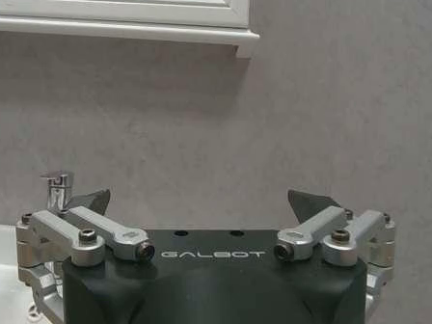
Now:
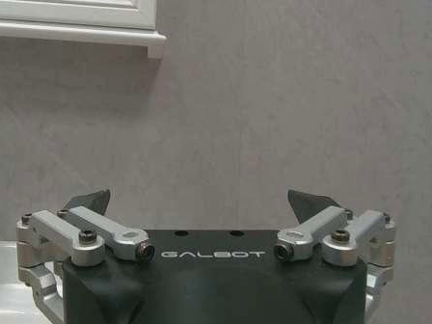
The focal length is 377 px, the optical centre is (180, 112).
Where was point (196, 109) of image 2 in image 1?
[285, 110]
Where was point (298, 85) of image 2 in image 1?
[399, 86]
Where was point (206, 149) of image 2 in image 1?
[296, 153]
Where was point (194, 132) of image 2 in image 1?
[283, 134]
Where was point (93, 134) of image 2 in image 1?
[180, 134]
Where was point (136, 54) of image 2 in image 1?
[225, 53]
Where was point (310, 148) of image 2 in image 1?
[411, 156]
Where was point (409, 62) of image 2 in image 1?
out of view
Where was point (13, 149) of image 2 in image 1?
[103, 146]
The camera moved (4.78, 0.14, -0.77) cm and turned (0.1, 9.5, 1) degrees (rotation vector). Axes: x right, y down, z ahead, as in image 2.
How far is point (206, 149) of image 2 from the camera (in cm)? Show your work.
In image 1: (296, 153)
Lens distortion: small
Without the rotation = (296, 153) rotated by (-0.1, -9.5, -1) degrees = (231, 151)
Parallax in x = 231 - 206 = 25 px
Pixels from centre = 231 - 180 = 51 px
Depth = (focal length · move right - pixels from centre · move ahead) / parallax = (377 · 4.78 - 51 · (-0.77)) / 25 = (1802.06 - (-39.27)) / 25 = 1841.33 / 25 = 73.7 cm
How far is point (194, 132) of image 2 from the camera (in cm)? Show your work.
In image 1: (283, 134)
Lens distortion: small
Without the rotation = (283, 134) rotated by (-0.1, -9.5, -1) degrees = (219, 133)
Parallax in x = 219 - 194 = 25 px
Pixels from centre = 219 - 180 = 39 px
Depth = (focal length · move right - pixels from centre · move ahead) / parallax = (377 · 4.78 - 39 · (-0.77)) / 25 = (1802.06 - (-30.03)) / 25 = 1832.09 / 25 = 73.3 cm
